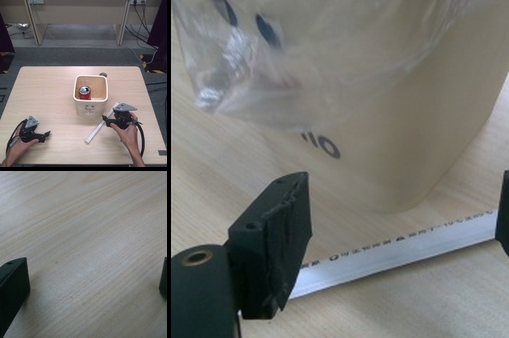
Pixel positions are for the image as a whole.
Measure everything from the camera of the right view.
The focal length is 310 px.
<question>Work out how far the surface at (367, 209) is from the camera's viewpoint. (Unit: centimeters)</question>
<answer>18.6</answer>
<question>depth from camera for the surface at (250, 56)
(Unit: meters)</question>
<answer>0.126</answer>
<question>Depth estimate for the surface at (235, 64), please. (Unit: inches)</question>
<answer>5.0</answer>
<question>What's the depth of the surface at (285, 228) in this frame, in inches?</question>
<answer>3.2</answer>
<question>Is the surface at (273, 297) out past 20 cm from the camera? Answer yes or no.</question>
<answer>No</answer>
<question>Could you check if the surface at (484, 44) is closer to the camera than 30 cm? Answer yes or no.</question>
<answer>Yes</answer>
